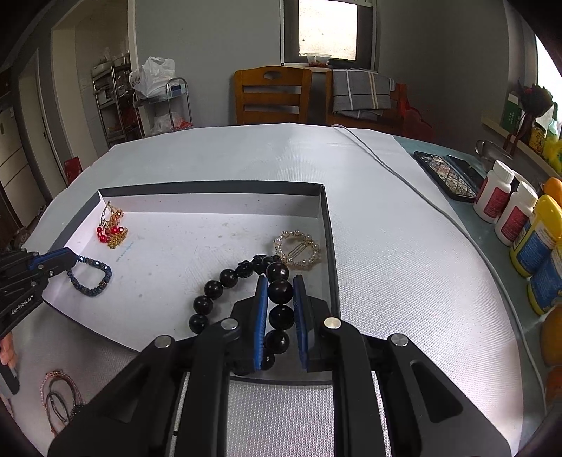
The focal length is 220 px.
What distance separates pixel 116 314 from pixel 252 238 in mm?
146

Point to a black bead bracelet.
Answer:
(225, 278)

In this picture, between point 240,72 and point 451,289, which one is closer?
point 451,289

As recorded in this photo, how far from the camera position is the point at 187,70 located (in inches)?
34.98

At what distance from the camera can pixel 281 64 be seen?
36.27 inches

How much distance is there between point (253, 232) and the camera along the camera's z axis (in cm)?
20.7

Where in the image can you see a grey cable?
(396,174)

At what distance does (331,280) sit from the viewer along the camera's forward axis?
0.131 meters

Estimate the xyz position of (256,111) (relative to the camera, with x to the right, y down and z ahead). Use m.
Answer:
(-0.118, -0.633, 1.027)

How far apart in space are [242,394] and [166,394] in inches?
3.29

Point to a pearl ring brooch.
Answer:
(298,249)

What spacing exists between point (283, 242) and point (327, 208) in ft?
0.154

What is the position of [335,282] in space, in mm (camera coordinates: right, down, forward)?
(34, 30, 121)

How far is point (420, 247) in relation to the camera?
19.1 cm

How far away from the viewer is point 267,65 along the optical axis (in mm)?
918

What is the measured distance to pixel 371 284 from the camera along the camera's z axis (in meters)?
0.164

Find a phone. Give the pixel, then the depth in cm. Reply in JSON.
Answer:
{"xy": [444, 176], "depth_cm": 28.9}

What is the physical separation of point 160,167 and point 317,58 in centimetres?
104.0

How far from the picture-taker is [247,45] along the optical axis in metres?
0.826

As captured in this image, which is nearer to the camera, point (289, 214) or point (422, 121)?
point (289, 214)

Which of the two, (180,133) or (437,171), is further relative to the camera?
(180,133)
